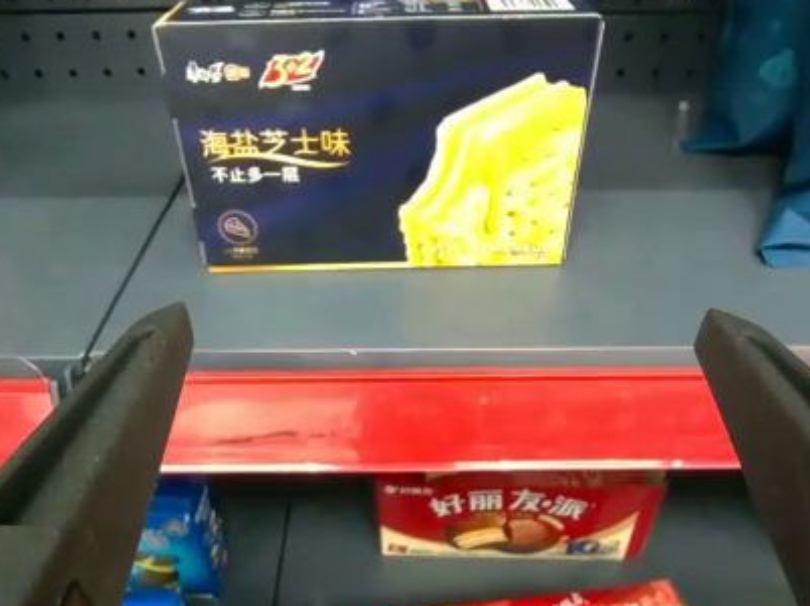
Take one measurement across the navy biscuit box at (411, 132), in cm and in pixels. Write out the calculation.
Physical span ≈ 16.8 cm
Endpoints: (178, 137), (583, 129)
Apparent span = √((583 - 178)² + (137 - 129)²) = 405 px
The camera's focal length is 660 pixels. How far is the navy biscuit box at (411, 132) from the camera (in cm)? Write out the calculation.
Depth = focal length · physical span / apparent span = 660 · 16.8 / 405 = 27.4 cm
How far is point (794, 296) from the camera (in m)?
0.277
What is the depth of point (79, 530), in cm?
7.7
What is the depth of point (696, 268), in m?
0.297
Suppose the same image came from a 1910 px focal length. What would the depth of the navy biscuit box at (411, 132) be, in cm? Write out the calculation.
Depth = focal length · physical span / apparent span = 1910 · 16.8 / 405 = 79.2 cm
